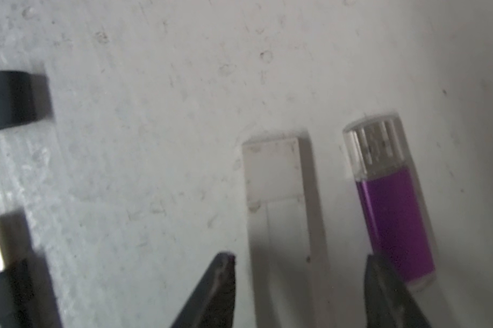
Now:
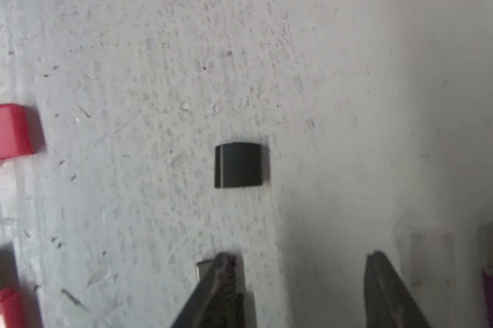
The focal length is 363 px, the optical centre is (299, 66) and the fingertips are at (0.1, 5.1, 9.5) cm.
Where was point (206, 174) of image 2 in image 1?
out of view
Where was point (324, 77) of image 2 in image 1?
out of view
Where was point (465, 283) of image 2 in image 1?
[333, 194]
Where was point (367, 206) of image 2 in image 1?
[193, 127]
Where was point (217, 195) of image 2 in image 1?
out of view
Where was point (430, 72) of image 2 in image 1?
out of view
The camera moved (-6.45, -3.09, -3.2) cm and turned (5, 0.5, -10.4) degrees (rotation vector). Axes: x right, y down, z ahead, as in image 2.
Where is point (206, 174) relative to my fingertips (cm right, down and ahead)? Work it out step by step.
Match in image 1: out of view, so can't triangulate
Depth by eye: about 13.3 cm
Right of the camera: about -3.4 cm
Down from the camera: about 3.7 cm
From the fingertips = (right, down, depth) - fingertips = (-3.4, 3.7, 13.3) - (0.1, 5.1, 9.5) = (-3.5, -1.4, 3.8) cm
Would closing now pinch that exact spot? no
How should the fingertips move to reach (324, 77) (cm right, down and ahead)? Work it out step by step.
Match in image 1: out of view, so can't triangulate
Depth by eye: about 14.8 cm
Right of the camera = (x - centre x) * depth / focal length = (324 - 299) * 14.8 / 363 = 1.0 cm
Down from the camera = (y - centre y) * depth / focal length = (77 - 66) * 14.8 / 363 = 0.4 cm
From the fingertips = (right, down, depth) - fingertips = (1.0, 0.4, 14.8) - (0.1, 5.1, 9.5) = (0.9, -4.7, 5.3) cm
Would closing now pinch that exact spot? no
